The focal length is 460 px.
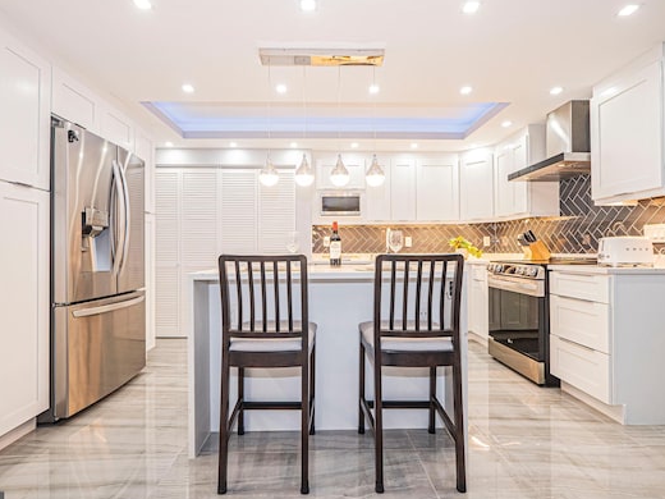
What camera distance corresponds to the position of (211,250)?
5.62 m

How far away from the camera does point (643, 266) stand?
3.14 metres

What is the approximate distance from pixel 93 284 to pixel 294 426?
168 centimetres

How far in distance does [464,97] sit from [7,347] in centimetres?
377

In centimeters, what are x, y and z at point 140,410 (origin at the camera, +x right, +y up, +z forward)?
(-133, -111, 316)

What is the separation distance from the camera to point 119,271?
11.4ft

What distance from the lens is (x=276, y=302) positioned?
2.06 m

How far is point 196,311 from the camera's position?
249cm

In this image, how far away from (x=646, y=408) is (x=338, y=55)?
2974 millimetres

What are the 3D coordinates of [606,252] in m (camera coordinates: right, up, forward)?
(1.89, -0.02, 3.20)

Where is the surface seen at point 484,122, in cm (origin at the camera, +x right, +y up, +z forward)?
(159, 134, 485)

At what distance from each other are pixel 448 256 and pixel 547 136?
2.97 meters

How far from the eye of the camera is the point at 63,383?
2.88 meters

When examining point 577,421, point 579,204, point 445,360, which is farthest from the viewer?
point 579,204

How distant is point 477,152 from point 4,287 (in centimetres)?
516

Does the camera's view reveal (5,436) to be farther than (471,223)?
No

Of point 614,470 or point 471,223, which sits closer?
point 614,470

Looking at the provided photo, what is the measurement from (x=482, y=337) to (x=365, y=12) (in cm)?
392

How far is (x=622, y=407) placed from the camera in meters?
2.95

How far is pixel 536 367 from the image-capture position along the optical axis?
379 centimetres

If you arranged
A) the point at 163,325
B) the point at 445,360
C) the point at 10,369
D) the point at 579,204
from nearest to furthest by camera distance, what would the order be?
1. the point at 445,360
2. the point at 10,369
3. the point at 579,204
4. the point at 163,325

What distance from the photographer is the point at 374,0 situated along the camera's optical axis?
2403mm

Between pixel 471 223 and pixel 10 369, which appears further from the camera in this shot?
pixel 471 223
